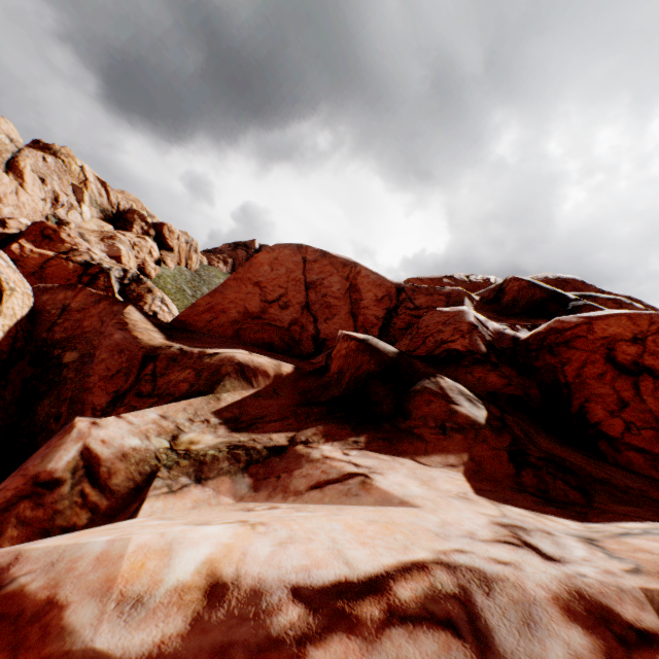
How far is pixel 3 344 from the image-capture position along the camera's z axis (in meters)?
15.0

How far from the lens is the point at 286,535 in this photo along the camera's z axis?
12.2ft

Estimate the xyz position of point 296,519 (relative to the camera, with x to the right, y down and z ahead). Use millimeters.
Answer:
(-438, 2489, 4316)

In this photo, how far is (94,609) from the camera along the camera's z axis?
2455 mm

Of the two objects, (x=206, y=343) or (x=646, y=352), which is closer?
(x=646, y=352)

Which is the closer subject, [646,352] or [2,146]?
[646,352]

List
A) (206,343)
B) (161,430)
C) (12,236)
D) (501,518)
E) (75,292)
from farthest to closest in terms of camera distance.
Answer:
(12,236) → (75,292) → (206,343) → (161,430) → (501,518)

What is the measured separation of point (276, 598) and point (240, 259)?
74335 millimetres

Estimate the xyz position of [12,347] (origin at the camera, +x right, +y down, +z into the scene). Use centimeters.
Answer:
(-1481, 84, 1541)

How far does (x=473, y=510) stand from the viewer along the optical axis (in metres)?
5.50

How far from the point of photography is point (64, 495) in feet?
21.1

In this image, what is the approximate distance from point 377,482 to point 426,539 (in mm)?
2424

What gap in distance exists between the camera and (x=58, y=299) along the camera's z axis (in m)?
18.5

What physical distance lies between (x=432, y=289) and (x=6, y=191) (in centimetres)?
3378

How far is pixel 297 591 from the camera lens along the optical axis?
2.81 meters

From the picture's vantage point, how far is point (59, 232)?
22.9 meters

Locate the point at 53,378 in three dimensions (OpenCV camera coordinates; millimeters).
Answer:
(-12809, 2266, 15266)

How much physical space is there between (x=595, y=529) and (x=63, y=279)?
27133 millimetres

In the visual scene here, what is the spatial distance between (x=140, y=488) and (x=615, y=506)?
9611 mm

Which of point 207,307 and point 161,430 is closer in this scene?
point 161,430

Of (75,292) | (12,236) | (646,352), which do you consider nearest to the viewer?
(646,352)

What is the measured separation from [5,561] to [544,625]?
515 cm

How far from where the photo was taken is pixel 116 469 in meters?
7.12
